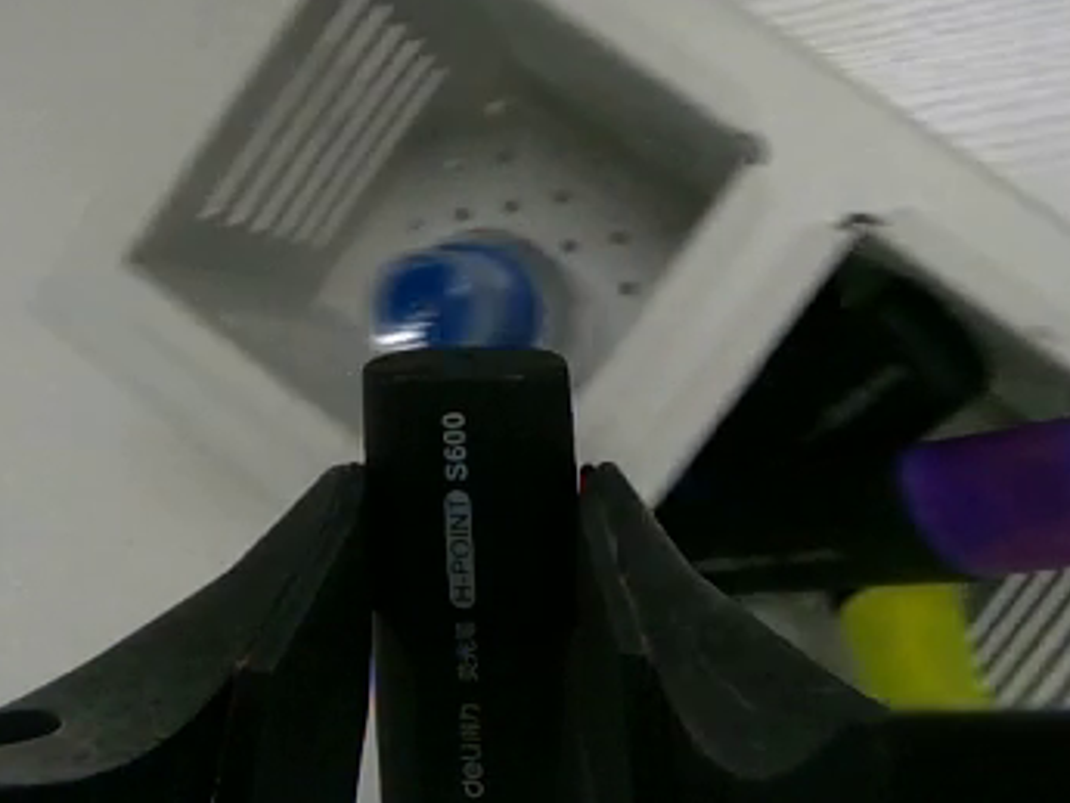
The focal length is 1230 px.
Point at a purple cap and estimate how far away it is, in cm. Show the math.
Position in the image: (1059, 494)
Opposite edges: (1030, 425), (1045, 567)
Size in the image = √((1045 - 1030)² + (567 - 425)²) = 143 px
True size ≈ 2.2 cm
Depth = focal length · true size / size in the image = 1230 · 2.2 / 143 = 18.9 cm
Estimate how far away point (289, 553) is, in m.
0.111
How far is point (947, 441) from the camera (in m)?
0.196
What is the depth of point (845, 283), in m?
0.199
